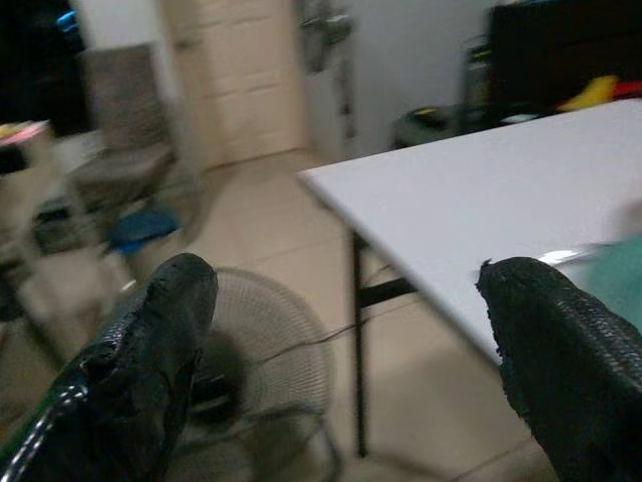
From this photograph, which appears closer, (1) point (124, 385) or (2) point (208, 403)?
(1) point (124, 385)

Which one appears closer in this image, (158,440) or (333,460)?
(158,440)

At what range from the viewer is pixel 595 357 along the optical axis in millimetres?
64

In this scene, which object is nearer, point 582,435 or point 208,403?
point 582,435

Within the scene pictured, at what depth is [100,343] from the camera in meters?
0.06

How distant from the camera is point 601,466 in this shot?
0.06 metres

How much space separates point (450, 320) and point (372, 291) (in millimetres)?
365

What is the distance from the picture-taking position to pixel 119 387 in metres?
0.06

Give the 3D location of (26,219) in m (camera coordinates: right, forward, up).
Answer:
(-0.706, 0.983, 0.052)

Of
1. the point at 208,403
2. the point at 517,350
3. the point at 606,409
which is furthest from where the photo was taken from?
the point at 208,403

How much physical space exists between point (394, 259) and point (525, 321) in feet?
1.11

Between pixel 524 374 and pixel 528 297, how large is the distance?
0.050 ft

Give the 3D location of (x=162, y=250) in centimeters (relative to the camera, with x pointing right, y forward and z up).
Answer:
(-52.2, 135.4, -3.2)

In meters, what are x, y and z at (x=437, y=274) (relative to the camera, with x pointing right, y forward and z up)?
(0.109, 0.381, -0.032)

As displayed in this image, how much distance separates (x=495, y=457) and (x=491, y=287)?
3.142ft

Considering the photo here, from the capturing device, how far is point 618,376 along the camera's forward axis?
2.37 inches

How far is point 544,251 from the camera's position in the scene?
1.278 feet

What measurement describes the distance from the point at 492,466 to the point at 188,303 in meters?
0.98

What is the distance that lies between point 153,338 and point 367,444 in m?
0.97

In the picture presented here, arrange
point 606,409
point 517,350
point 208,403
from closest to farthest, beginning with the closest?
point 606,409
point 517,350
point 208,403

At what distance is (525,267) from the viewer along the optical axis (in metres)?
0.09

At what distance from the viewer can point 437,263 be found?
1.303ft

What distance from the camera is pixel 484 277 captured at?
0.330ft
